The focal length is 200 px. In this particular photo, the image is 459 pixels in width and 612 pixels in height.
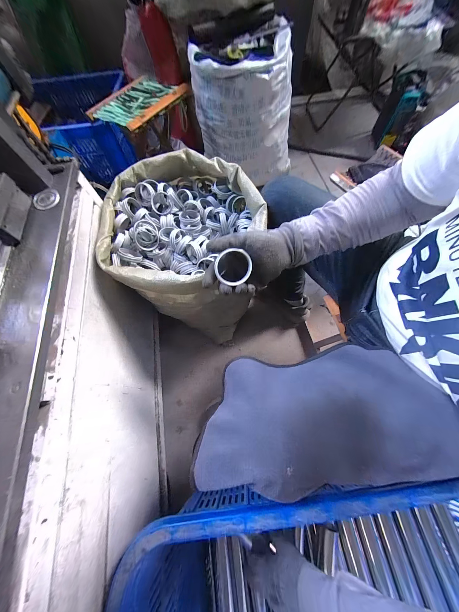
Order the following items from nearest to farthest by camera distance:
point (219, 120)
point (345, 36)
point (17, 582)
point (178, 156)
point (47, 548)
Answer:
point (17, 582)
point (47, 548)
point (178, 156)
point (219, 120)
point (345, 36)

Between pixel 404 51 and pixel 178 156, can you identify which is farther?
pixel 404 51

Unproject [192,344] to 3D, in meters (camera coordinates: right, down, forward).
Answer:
(-0.146, 0.150, 0.787)

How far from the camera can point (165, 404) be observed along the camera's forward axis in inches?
28.60

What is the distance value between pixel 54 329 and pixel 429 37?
5.857 feet

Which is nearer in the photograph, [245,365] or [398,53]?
[245,365]

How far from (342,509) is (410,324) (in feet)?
0.99

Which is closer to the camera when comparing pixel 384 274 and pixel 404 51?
pixel 384 274

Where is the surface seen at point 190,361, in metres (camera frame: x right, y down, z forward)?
(-0.153, 0.216, 0.784)

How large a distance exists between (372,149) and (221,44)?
0.94m

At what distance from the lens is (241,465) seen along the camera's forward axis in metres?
0.25

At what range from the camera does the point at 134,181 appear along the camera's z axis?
0.56 metres

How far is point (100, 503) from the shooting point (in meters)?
0.34

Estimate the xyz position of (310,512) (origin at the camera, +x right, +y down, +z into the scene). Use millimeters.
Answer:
(127, 323, 313)

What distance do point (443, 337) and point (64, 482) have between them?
0.54 metres

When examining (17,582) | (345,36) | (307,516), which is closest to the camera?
(17,582)

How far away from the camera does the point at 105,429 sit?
39.1 centimetres

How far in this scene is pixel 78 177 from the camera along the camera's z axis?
47.9 cm

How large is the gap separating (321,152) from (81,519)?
1633 mm

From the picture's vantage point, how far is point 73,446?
1.039 feet

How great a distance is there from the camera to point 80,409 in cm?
34.7

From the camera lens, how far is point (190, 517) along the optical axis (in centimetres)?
32.7

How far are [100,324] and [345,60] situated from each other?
178.5 cm
